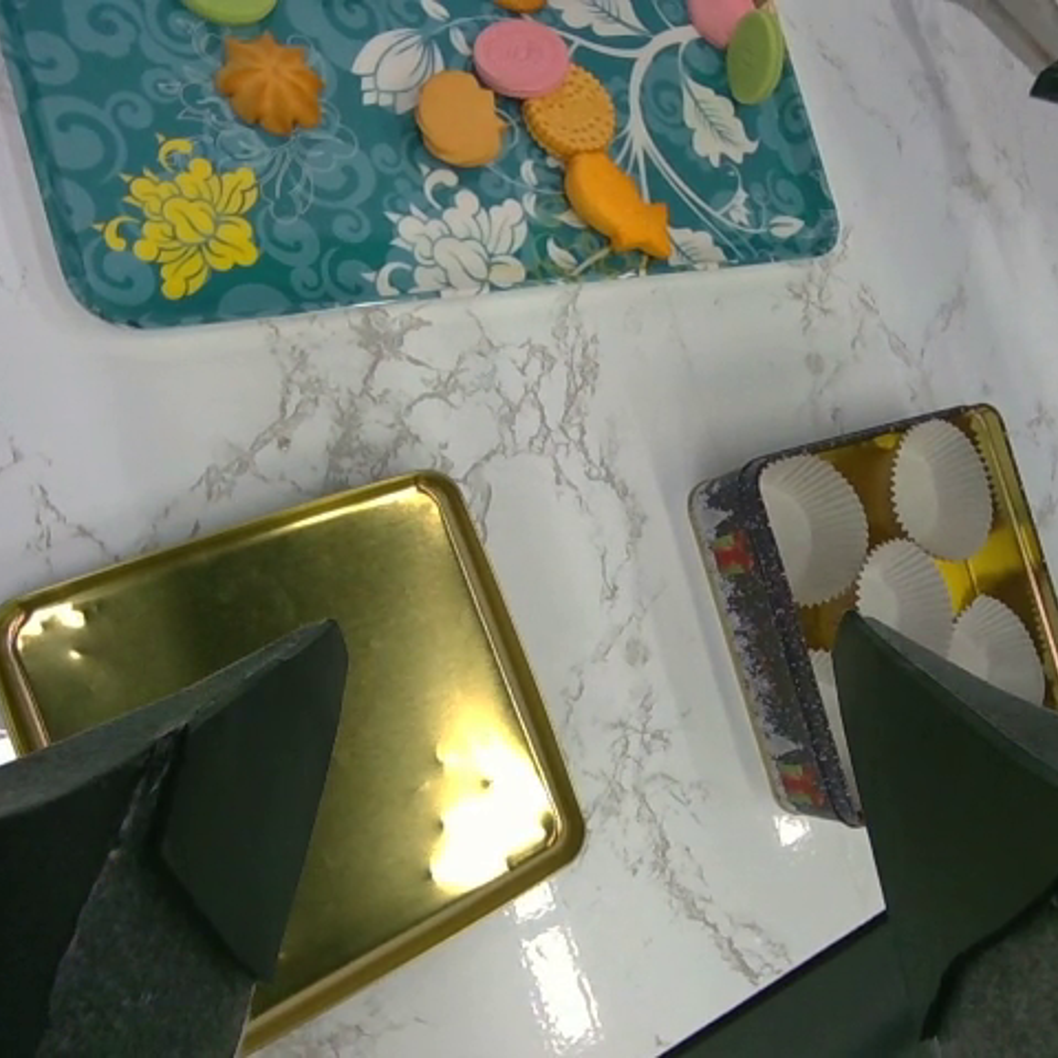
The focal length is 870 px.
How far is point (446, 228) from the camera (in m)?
0.387
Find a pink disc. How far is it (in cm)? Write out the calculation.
Position in the image: (521, 56)
Edge pixels: (474, 58), (567, 58)
Span in the image = 567 - 474 = 93 px
True span ≈ 4.4 cm
Depth = focal length × true span / span in the image = 870 × 4.4 / 93 = 41.2 cm
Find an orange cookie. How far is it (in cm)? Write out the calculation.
Position in the image: (569, 122)
Edge pixels: (553, 93), (598, 150)
Span in the image = √((598 - 553)² + (150 - 93)²) = 73 px
True span ≈ 3.4 cm
Depth = focal length × true span / span in the image = 870 × 3.4 / 73 = 40.5 cm
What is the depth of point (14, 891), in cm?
6.5
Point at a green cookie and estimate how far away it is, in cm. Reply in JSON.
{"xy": [754, 49], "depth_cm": 45.0}
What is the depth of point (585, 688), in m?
0.386
